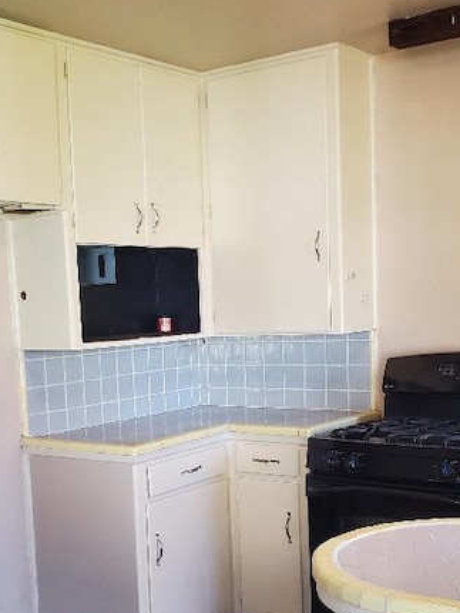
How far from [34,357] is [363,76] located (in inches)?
70.5

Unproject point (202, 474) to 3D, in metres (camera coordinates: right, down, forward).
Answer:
(-0.11, 0.67, 3.74)

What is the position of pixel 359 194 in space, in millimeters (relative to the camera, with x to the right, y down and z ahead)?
(539, -460, 4028)

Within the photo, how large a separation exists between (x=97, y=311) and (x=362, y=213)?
119 centimetres

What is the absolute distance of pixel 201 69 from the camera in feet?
13.6

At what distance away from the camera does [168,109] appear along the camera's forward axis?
402 cm

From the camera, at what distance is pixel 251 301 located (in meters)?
4.12

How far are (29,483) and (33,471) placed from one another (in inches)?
2.4

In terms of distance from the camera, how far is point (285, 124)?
399cm

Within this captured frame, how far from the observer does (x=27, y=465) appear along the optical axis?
3708 mm

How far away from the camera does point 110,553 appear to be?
348cm

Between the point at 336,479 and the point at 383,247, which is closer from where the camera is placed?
the point at 336,479

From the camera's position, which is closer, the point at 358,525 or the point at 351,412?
the point at 358,525

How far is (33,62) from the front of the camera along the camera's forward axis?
3.37 meters

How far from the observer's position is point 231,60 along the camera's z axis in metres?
4.01

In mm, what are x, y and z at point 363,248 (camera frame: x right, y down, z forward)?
(565, -238, 4060)

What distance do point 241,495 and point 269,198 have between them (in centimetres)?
125

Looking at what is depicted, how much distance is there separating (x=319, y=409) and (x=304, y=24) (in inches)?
64.5

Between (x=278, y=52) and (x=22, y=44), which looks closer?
(x=22, y=44)

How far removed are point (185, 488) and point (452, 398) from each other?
1127mm

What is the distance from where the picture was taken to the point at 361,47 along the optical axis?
396 cm
